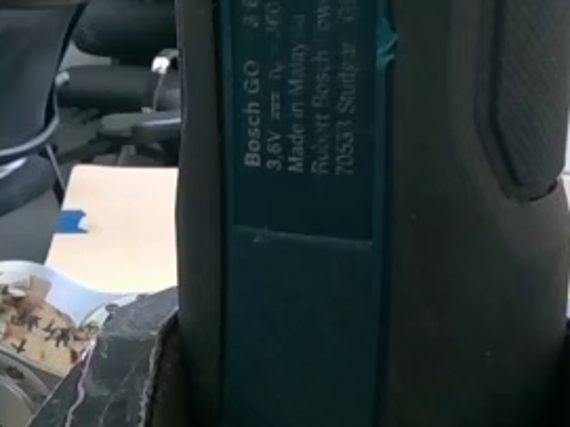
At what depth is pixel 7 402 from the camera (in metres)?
0.243

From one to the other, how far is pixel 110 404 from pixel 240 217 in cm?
1.9

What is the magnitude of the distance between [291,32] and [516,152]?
0.066 feet

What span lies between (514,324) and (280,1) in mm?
33

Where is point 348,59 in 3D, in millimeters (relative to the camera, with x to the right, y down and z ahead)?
(5, -12, 63)

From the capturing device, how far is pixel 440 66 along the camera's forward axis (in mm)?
62

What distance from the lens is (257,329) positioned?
0.071m

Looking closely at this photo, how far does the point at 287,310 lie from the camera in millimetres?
70

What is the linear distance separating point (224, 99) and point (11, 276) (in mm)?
214

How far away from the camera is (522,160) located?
6.6cm

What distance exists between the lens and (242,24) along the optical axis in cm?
6.5

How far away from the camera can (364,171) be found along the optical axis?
0.212ft

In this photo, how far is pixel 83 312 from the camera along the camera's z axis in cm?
25.9

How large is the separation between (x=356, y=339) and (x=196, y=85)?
0.97 inches

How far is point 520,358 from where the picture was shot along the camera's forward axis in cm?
7.2

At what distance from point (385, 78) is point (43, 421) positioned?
0.129 feet

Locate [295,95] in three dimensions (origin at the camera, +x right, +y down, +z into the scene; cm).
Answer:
(0.1, -0.9, 6.5)

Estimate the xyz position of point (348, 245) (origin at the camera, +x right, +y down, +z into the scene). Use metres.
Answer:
(0.005, 0.002, 0.066)
